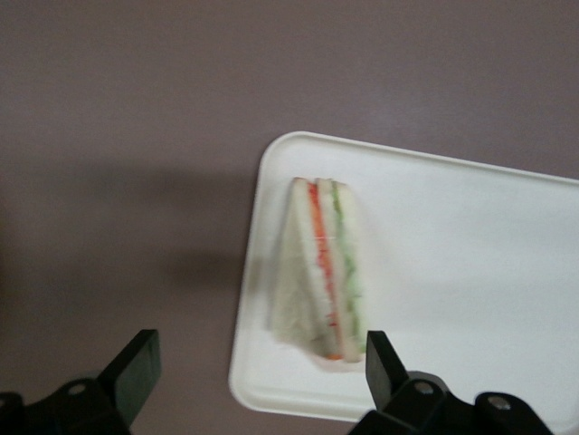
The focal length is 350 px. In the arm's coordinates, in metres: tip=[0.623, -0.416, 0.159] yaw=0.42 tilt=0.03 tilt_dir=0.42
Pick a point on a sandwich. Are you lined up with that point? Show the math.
Sandwich: at (324, 271)
Spot straight below the gripper: (271, 252)
Error right in the picture ≈ 0.039 m
Error up in the picture ≈ 0.003 m
Picture right, in the arm's axes = (cos(yaw), sin(yaw)) = (cos(0.42), sin(0.42)) = (0.913, 0.408)
Picture up, in the arm's axes = (-sin(yaw), cos(yaw)) = (-0.408, 0.913)
Move = error right × picture right + error up × picture up = 0.039 × (0.913, 0.408) + 0.003 × (-0.408, 0.913) = (0.034, 0.019) m
Target = tip + move = (0.623, -0.416) + (0.034, 0.019) = (0.657, -0.397) m
Distance to move = √(0.034² + 0.019²) = 0.039 m
Lined up (within 0.02 m)? 0.039 ≥ 0.02, so no
